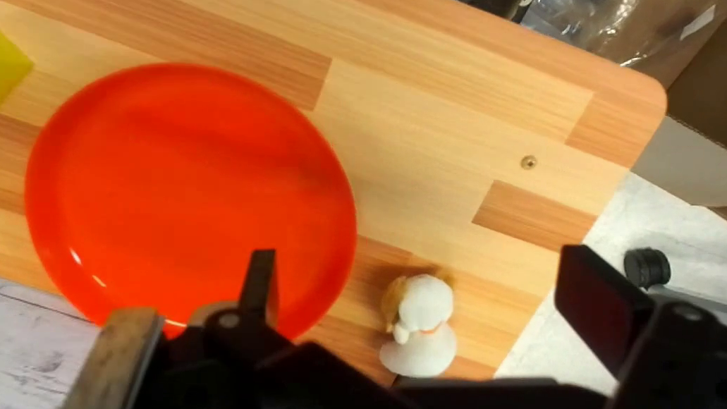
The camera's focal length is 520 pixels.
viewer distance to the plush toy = 309 mm.
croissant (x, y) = Croissant not visible.
